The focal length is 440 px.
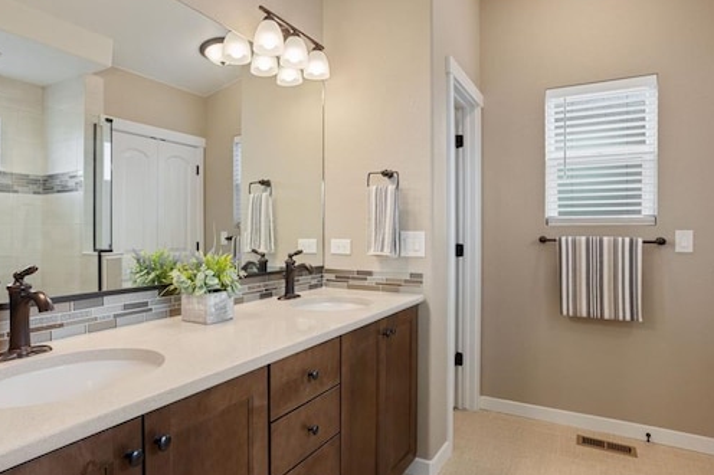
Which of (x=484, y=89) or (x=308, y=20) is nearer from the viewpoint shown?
(x=308, y=20)

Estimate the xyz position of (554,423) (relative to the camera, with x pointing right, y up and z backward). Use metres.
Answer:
(1.30, -1.24, -3.00)

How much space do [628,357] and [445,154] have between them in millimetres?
1747

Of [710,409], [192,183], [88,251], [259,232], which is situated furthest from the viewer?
[710,409]

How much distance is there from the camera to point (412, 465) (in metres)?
2.33

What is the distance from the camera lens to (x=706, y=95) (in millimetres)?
2710

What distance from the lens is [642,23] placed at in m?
2.85

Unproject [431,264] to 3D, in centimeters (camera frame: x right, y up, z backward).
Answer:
(38, -14, -235)

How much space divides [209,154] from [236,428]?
4.05 ft

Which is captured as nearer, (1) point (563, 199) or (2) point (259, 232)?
(2) point (259, 232)

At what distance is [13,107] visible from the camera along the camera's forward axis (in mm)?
1184

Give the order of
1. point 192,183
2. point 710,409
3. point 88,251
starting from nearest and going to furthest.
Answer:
point 88,251
point 192,183
point 710,409

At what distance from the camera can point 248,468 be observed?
1134 millimetres

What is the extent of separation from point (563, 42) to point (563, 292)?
1632 millimetres

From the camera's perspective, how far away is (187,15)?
5.93ft

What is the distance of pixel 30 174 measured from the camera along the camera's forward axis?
1220 mm

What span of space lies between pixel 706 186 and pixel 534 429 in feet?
5.82

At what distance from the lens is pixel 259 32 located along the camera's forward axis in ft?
6.94

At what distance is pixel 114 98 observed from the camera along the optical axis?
4.95ft

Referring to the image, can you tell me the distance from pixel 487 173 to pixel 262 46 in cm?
180

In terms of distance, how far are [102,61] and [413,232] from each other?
1584mm

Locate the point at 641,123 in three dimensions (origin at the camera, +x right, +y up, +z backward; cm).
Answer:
(173, 70, -285)

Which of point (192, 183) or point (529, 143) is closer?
point (192, 183)
